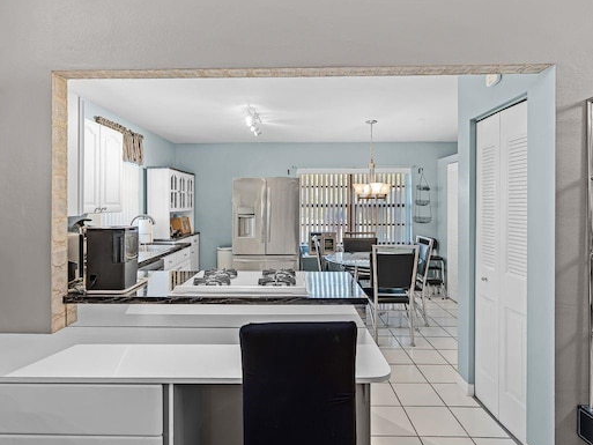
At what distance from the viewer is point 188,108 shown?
216 inches

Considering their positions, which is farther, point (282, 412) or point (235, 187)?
point (235, 187)

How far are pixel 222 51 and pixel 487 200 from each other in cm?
207

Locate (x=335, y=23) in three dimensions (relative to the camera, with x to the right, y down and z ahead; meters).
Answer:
(0.17, -0.86, 2.17)

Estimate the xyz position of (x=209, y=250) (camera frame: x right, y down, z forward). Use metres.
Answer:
(-1.47, 0.47, 8.54)

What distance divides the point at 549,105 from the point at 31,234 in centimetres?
236

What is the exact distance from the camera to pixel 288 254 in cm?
675

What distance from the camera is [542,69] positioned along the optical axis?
2232 mm

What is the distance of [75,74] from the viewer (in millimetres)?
2246

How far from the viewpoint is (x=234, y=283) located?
2662 millimetres

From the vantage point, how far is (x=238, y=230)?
6.76m

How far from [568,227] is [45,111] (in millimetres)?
2344

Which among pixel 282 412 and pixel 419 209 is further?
pixel 419 209

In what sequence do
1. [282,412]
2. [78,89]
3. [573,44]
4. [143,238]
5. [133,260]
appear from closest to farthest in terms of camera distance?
1. [282,412]
2. [573,44]
3. [133,260]
4. [78,89]
5. [143,238]

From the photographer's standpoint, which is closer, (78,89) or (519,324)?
(519,324)

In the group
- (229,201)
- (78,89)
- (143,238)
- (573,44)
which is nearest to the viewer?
(573,44)

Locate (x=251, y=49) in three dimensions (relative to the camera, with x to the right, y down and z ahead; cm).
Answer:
(-20, -75, 218)

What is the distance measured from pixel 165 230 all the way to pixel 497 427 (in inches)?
192

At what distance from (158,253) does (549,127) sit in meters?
3.97

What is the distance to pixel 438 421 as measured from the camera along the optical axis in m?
3.24

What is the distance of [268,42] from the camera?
85.7 inches

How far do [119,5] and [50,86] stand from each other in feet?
1.55

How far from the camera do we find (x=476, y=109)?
344 cm
